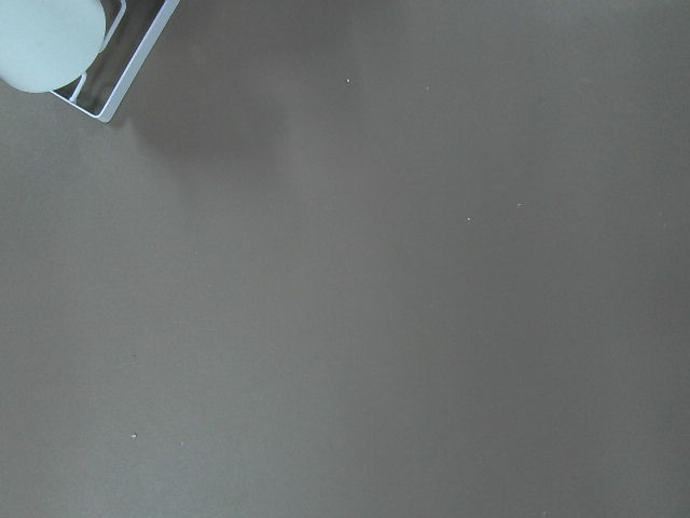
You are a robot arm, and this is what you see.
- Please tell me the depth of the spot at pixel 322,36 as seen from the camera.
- 37.6 cm
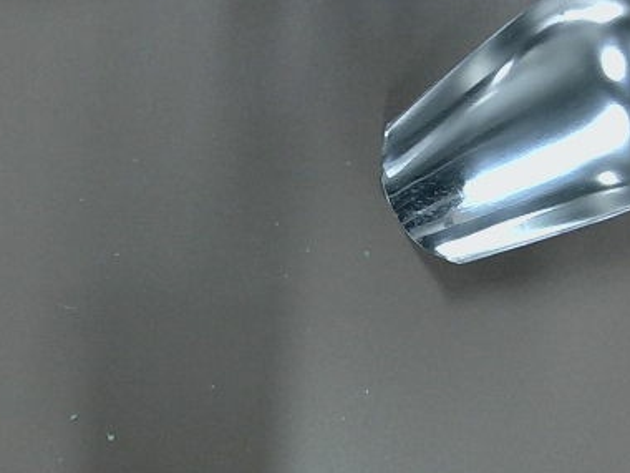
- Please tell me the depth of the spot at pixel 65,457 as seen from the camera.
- 35.6 cm
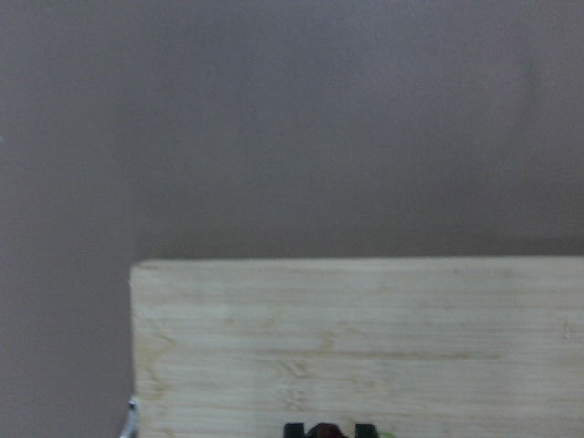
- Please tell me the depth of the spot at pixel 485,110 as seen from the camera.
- 19.1 cm
